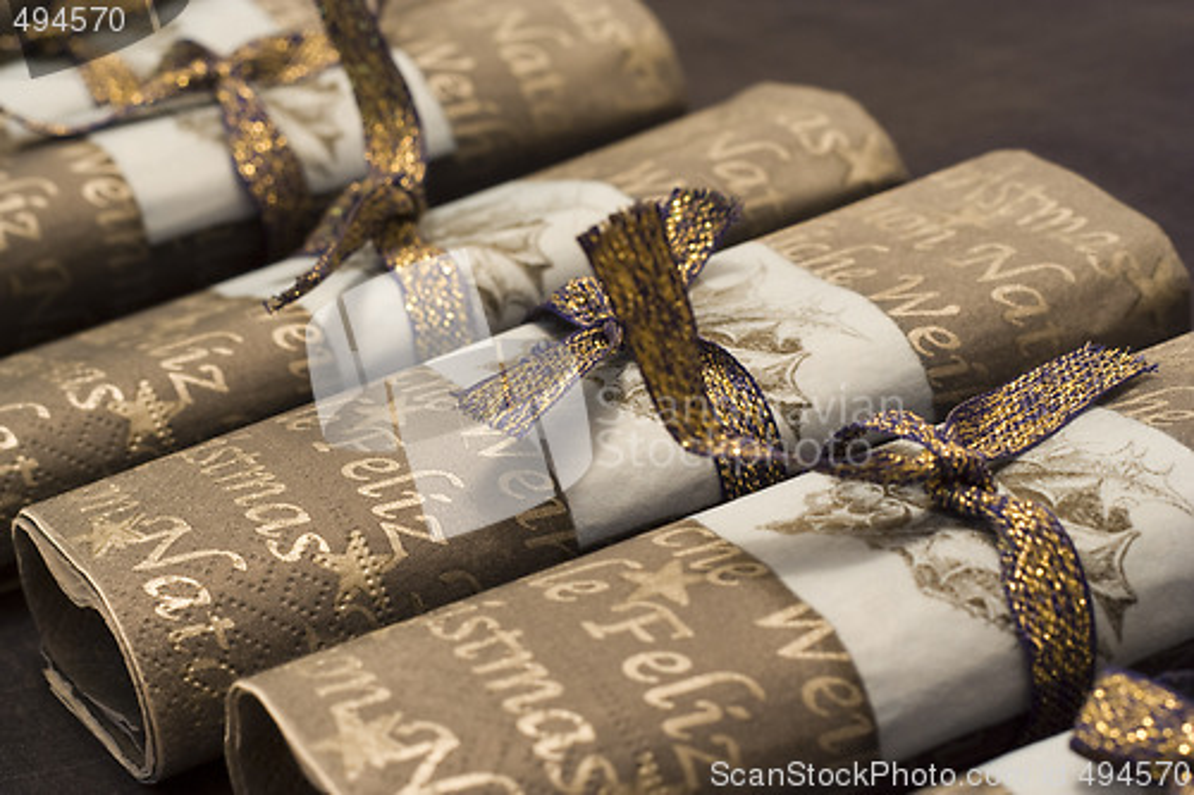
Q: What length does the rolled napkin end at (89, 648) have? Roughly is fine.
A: Around 4 cm long.
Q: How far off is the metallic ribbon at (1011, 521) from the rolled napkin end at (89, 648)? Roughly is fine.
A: Roughly 12 cm.
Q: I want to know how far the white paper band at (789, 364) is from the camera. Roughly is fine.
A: 36 cm, roughly.
